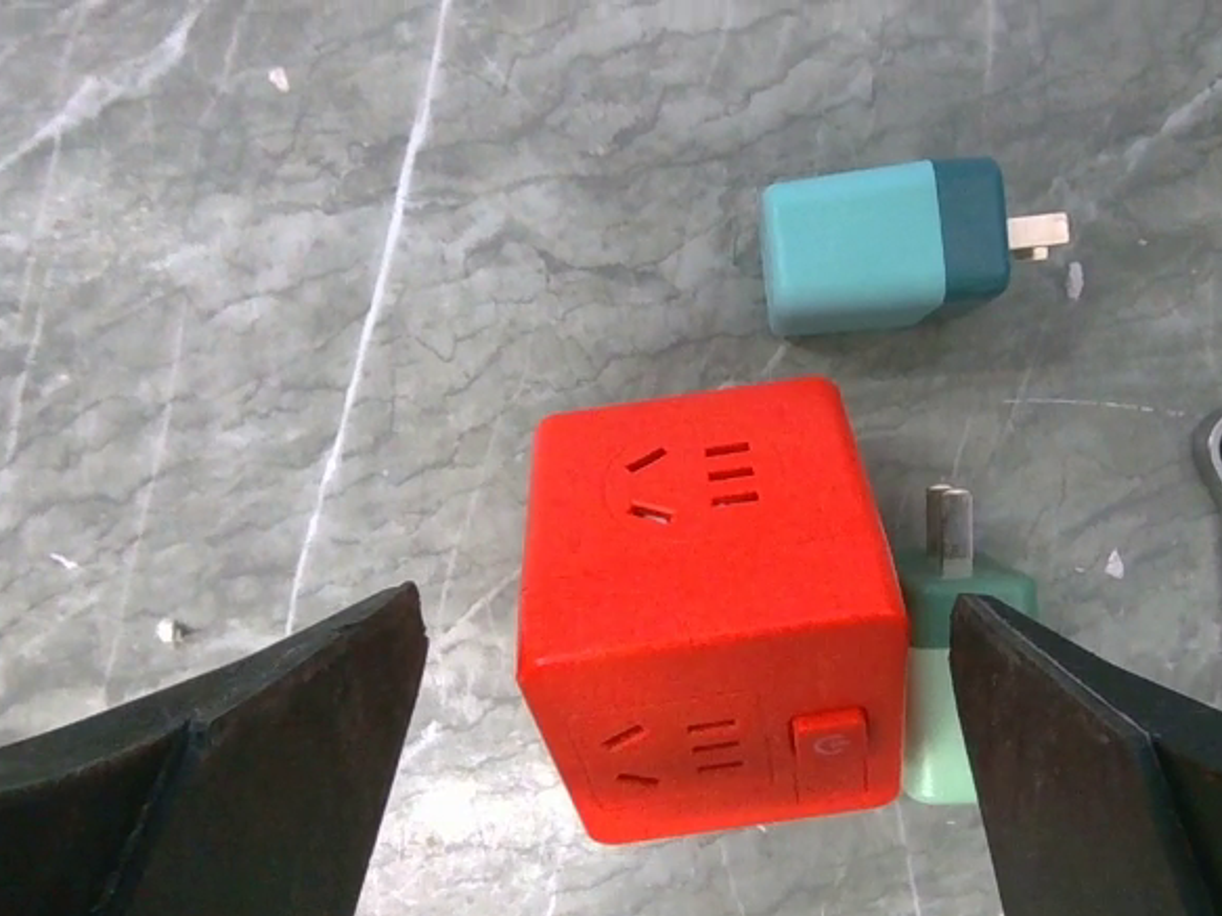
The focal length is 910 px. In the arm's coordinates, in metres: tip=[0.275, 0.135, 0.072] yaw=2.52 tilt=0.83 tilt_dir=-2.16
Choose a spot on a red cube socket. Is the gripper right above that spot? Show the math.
Red cube socket: pixel (715, 638)
Spot straight below the gripper: (687, 612)
Gap right in the image ≈ 0.005 m
Gap up in the image ≈ -0.002 m
Image right, in the arm's axes = (cos(yaw), sin(yaw)) = (cos(2.52), sin(2.52)) = (-0.813, 0.582)
Image up, in the arm's axes = (-sin(yaw), cos(yaw)) = (-0.582, -0.813)
Move = gap right × image right + gap up × image up = 0.005 × (-0.813, 0.582) + (-0.002) × (-0.582, -0.813) = (-0.003, 0.005) m
Target = tip + move = (0.275, 0.135) + (-0.003, 0.005) = (0.272, 0.140) m
Length of the move = √((-0.003)² + 0.005²) = 0.006 m
Lined up (within 0.02 m)? 0.006 < 0.02, so yes
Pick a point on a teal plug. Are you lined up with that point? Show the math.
Teal plug: pixel (893, 240)
Spot straight below the gripper: (687, 612)
Gap right in the image ≈ 0.037 m
Gap up in the image ≈ 0.066 m
Image right, in the arm's axes = (cos(yaw), sin(yaw)) = (cos(2.52), sin(2.52)) = (-0.813, 0.582)
Image up, in the arm's axes = (-sin(yaw), cos(yaw)) = (-0.582, -0.813)
Move = gap right × image right + gap up × image up = 0.037 × (-0.813, 0.582) + 0.066 × (-0.582, -0.813) = (-0.068, -0.032) m
Target = tip + move = (0.275, 0.135) + (-0.068, -0.032) = (0.207, 0.103) m
Length of the move = √((-0.068)² + (-0.032)²) = 0.075 m
Lined up (within 0.02 m)? 0.075 ≥ 0.02, so no
